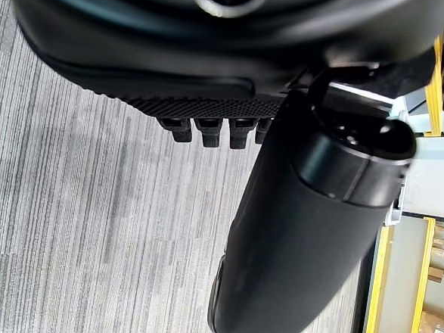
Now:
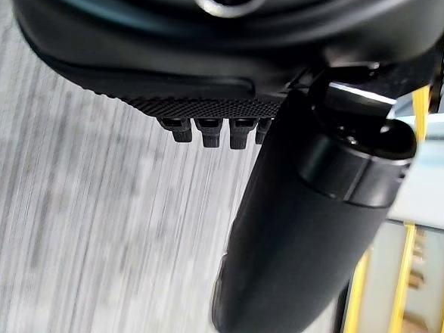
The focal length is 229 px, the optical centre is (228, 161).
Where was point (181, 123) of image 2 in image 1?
on the gripper
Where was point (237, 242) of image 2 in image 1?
on the gripper
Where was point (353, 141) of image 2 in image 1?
on the gripper
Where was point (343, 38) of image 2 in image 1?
on the gripper
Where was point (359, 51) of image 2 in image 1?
on the gripper
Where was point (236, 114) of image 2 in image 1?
on the gripper
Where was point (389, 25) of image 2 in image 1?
on the gripper
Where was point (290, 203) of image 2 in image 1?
on the gripper
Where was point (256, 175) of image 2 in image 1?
on the gripper
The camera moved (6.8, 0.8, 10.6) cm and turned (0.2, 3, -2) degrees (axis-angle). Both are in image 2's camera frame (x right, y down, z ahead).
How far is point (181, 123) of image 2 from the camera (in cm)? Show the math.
Match in image 1: it moves with the camera, so can't triangulate
Estimated depth ≈ 13.8 cm
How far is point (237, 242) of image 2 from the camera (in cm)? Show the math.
Match in image 1: it moves with the camera, so can't triangulate
Estimated depth ≈ 8.5 cm
